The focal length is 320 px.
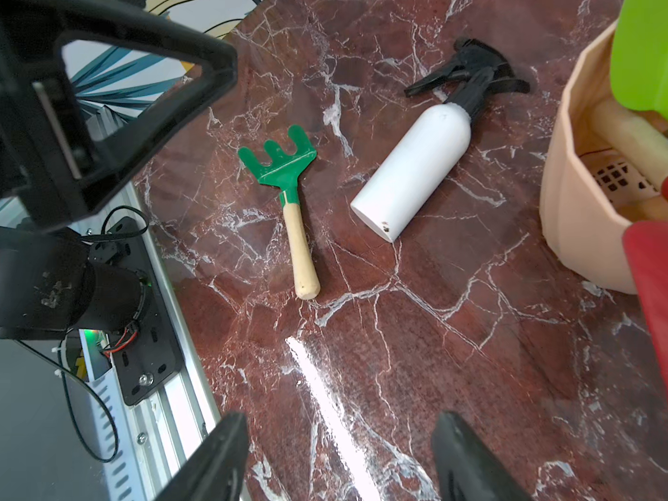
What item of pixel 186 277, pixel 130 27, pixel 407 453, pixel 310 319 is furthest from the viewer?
pixel 186 277

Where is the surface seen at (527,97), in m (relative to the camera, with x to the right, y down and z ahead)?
(0.174, -0.128, 0.282)

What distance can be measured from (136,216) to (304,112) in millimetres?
244

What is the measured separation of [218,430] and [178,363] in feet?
0.922

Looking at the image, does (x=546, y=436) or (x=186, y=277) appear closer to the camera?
(x=546, y=436)

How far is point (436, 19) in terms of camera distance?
335mm

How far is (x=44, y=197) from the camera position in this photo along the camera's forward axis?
0.098 m

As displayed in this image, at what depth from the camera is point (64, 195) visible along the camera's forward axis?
0.100 m

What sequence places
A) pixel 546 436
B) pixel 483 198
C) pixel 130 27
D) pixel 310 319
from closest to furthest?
pixel 130 27 < pixel 546 436 < pixel 483 198 < pixel 310 319

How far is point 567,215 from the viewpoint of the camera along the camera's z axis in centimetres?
17.6

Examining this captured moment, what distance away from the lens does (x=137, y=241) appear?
0.388 m

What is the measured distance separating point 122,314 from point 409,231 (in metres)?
0.298

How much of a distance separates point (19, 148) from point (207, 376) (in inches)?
10.79

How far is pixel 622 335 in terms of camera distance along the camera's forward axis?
8.63 inches

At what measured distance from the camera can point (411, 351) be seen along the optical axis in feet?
0.864

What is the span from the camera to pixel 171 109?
0.124 meters

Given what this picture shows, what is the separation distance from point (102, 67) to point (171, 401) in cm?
43.9

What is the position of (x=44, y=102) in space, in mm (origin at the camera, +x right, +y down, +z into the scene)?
(-77, -37, 86)

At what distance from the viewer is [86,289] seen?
11.77 inches

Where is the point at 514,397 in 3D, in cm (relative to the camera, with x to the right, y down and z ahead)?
(13.1, 9.9, 23.2)

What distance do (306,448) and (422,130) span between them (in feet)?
0.865

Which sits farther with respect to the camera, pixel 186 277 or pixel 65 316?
pixel 186 277

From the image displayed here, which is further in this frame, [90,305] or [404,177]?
[90,305]
